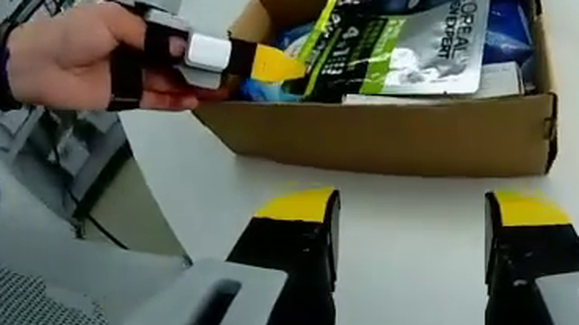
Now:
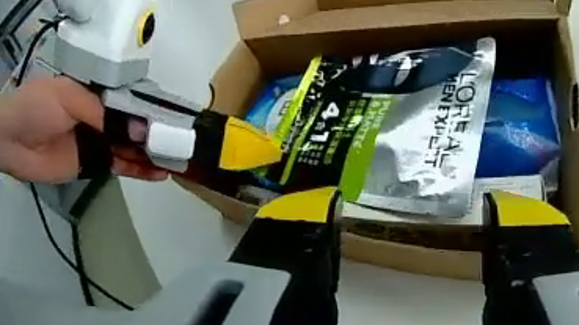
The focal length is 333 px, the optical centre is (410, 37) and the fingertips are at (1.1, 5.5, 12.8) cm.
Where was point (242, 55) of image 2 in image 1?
[255, 9]
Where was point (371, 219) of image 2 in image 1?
[392, 103]
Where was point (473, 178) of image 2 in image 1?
[480, 64]
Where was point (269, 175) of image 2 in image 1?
[293, 89]
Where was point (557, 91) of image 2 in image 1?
[526, 7]
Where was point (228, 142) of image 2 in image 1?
[258, 58]
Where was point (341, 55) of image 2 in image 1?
out of view
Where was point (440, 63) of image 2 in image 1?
out of view
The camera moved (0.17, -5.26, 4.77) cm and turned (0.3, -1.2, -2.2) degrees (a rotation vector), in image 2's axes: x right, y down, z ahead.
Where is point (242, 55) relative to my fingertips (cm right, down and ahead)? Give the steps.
Match in image 1: (255, 9)
Lens distortion: too large to triangulate
Estimated depth ≈ 29.5 cm
Right of the camera ≈ -16.4 cm
Down from the camera ≈ 1.8 cm
Offset = (right, down, depth) − fingertips = (-16.4, 1.8, 29.5) − (1.1, 5.5, 12.8) = (-17.5, -3.7, 16.7) cm
Between the fingers? no
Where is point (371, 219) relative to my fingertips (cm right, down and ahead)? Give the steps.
Match in image 1: (392, 103)
Lens distortion: too large to triangulate
Estimated depth ≈ 15.9 cm
Right of the camera ≈ -2.1 cm
Down from the camera ≈ 9.7 cm
Offset = (right, down, depth) − fingertips = (-2.1, 9.7, 15.9) − (1.1, 5.5, 12.8) = (-3.2, 4.2, 3.1) cm
Between the fingers? no
